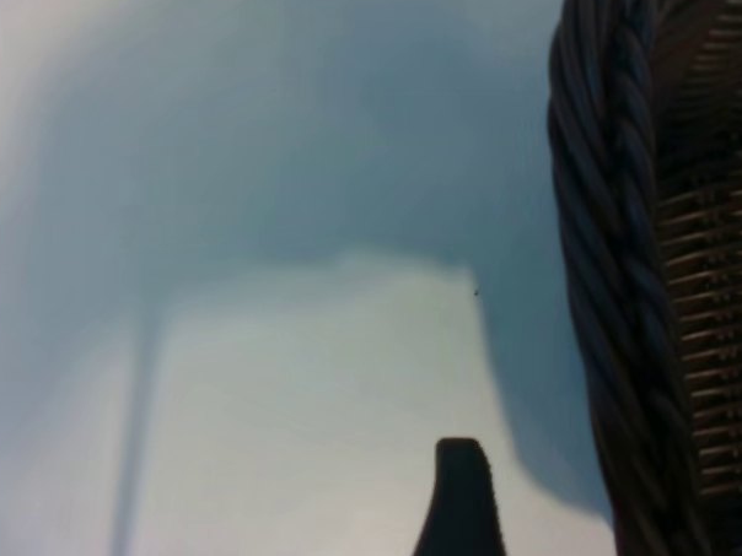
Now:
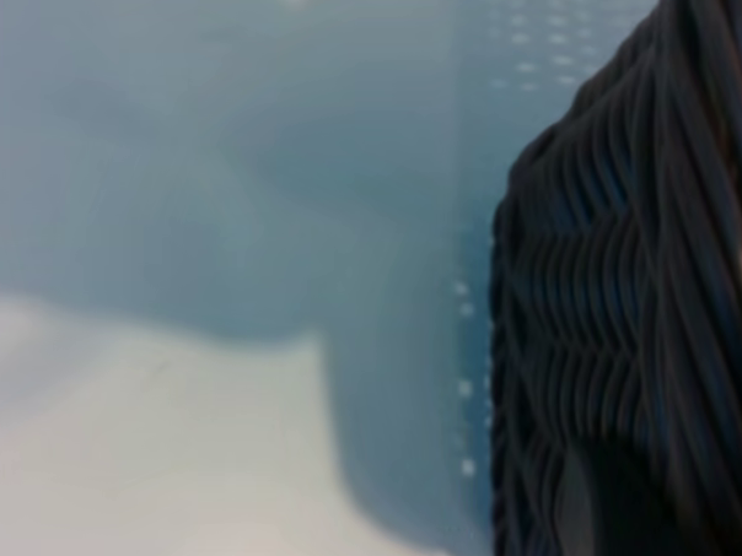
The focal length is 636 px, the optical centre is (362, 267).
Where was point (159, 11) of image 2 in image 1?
[410, 26]
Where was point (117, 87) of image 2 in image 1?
[367, 88]
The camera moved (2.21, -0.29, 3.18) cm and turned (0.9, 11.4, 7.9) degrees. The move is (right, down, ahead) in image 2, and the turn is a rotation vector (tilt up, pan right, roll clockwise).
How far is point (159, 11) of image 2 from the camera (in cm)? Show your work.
In image 1: (410, 26)
Lens distortion: small
With the camera's turn undone = (410, 26) rotated by (-0.9, -11.4, -7.9) degrees = (250, 39)
Parallax in x = 250 − 159 = 91 px
Pixels from centre = 250 − 362 = -112 px
Depth = (focal length × move right − pixels from centre × move ahead) / parallax = (636 × 2.21 − (-112) × 3.18) / 91 = (1405.56 − (-356.16)) / 91 = 1761.72 / 91 = 19.4 cm
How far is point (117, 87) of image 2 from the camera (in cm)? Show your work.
In image 1: (367, 88)
Lens distortion: small
With the camera's turn undone = (367, 88) rotated by (-0.9, -11.4, -7.9) degrees = (215, 105)
Parallax in x = 215 − 117 = 98 px
Pixels from centre = 215 − 362 = -147 px
Depth = (focal length × move right − pixels from centre × move ahead) / parallax = (636 × 2.21 − (-147) × 3.18) / 98 = (1405.56 − (-467.46)) / 98 = 1873.02 / 98 = 19.1 cm
